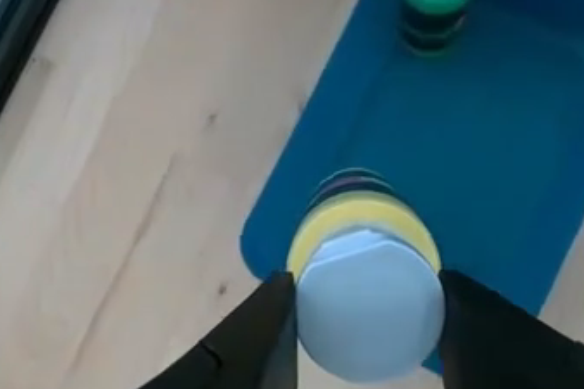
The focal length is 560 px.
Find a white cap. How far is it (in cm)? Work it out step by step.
Pixel: (368, 282)
Opposite edges: (370, 229), (370, 381)
Size in pixels = 381 - 229 = 152 px
Real size ≈ 2.5 cm
Depth = focal length · real size / size in pixels = 560 · 2.5 / 152 = 9.2 cm
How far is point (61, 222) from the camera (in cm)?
32.8
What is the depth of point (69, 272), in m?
0.32
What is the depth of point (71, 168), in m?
0.33
